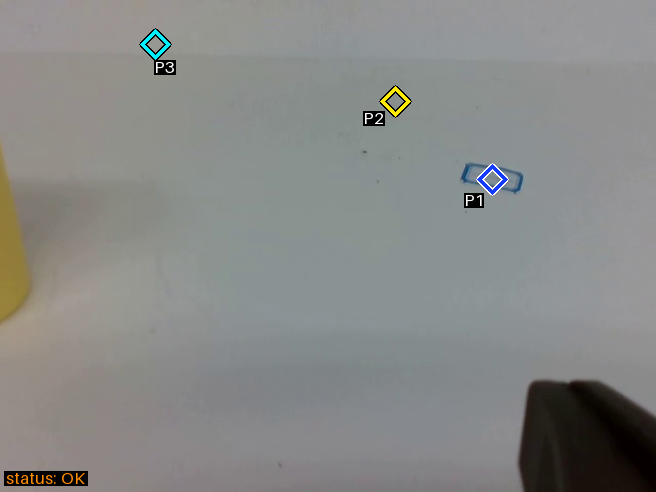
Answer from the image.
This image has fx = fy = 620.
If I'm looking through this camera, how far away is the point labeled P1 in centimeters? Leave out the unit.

39.4

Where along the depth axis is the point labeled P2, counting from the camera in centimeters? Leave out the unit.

45.9

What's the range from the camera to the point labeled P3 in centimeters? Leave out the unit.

49.7

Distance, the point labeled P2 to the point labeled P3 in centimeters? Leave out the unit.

19.8

